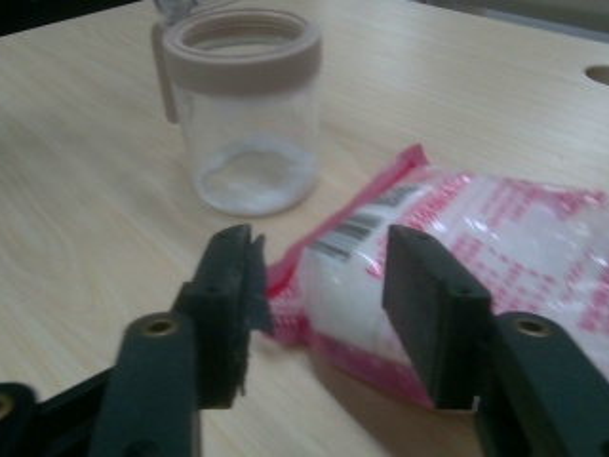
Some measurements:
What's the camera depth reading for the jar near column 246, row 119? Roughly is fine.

Approx. 20 cm.

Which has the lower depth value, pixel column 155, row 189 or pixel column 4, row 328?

Pixel column 4, row 328.

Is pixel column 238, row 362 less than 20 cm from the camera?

Yes.

